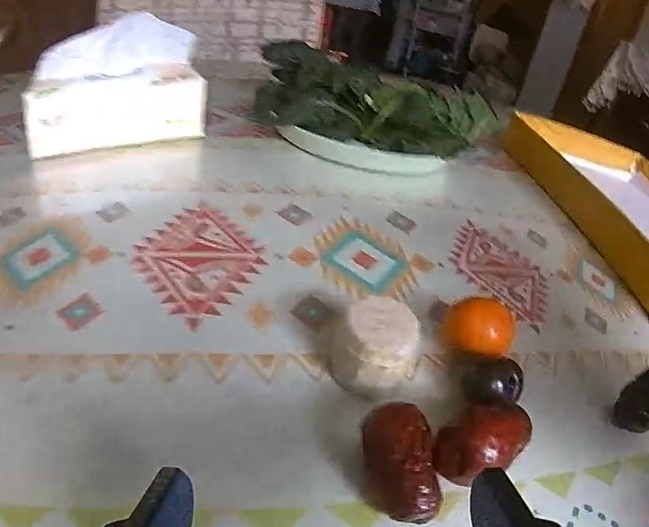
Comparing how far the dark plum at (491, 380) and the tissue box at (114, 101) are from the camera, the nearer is the dark plum.
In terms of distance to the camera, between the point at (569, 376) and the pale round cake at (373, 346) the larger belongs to the point at (569, 376).
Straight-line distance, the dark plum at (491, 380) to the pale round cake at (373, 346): 53 mm.
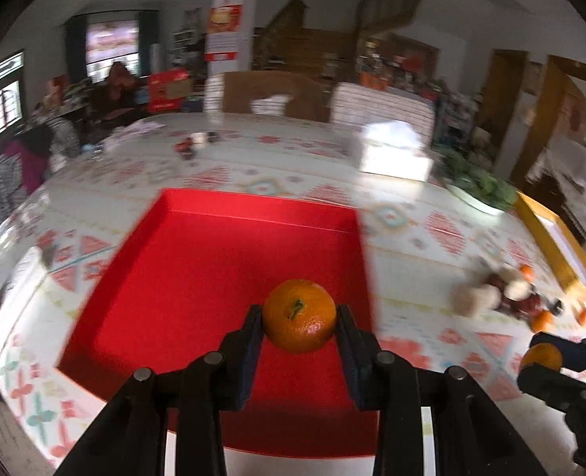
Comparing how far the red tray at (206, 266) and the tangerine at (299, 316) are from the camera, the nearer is the tangerine.
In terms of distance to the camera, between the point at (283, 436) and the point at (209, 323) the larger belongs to the point at (209, 323).
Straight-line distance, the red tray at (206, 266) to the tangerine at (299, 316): 146 mm.
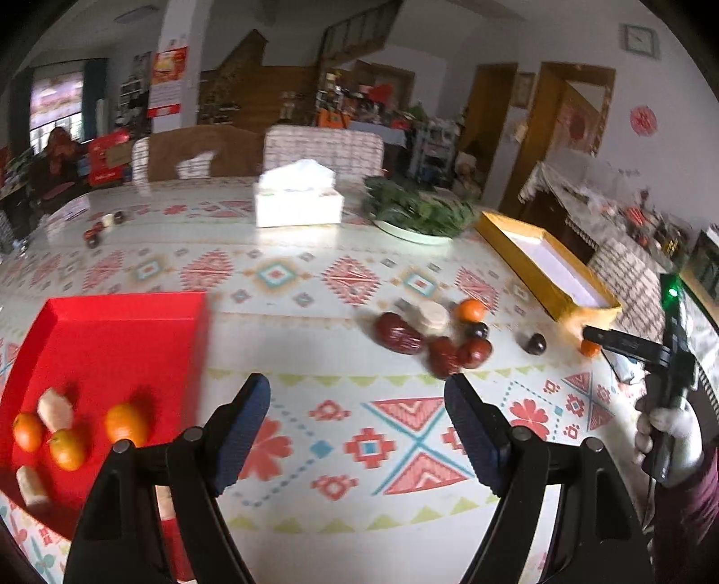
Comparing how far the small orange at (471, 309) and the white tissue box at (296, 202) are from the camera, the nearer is the small orange.
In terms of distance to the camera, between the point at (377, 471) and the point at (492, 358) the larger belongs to the point at (492, 358).
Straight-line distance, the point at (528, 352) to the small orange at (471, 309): 97 mm.
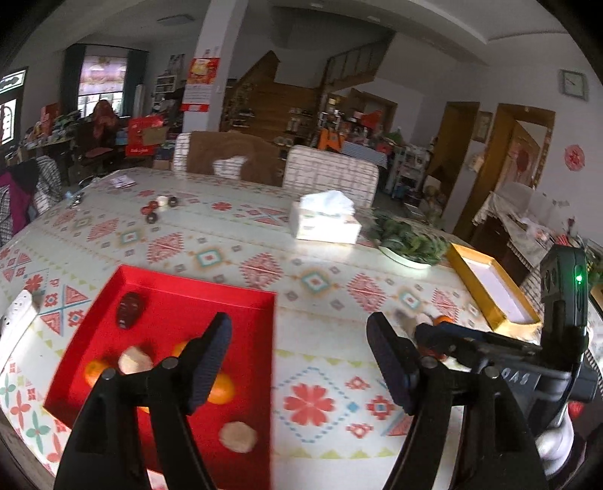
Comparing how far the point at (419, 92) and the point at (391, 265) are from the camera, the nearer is the point at (391, 265).
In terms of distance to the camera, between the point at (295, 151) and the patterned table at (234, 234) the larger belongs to the point at (295, 151).
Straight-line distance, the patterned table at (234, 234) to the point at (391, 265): 337 mm.
